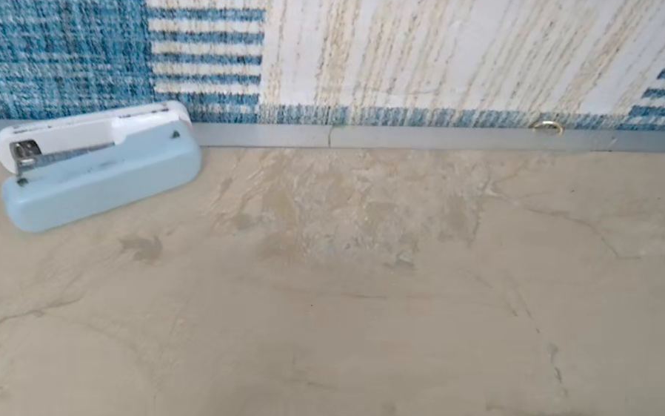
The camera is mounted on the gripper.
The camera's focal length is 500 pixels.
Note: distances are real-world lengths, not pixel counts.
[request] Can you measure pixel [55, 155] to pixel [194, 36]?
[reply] About 107 mm, straight-line.
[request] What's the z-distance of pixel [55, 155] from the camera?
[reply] The camera is 254 mm from pixel [55, 155].
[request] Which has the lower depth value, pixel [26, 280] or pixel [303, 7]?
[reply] Going with pixel [26, 280].
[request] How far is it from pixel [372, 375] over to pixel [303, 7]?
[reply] Approximately 196 mm.
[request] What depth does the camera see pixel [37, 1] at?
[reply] That's 271 mm.
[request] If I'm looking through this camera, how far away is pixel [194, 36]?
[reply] The depth is 305 mm.
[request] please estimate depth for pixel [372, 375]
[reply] 242 mm, roughly.
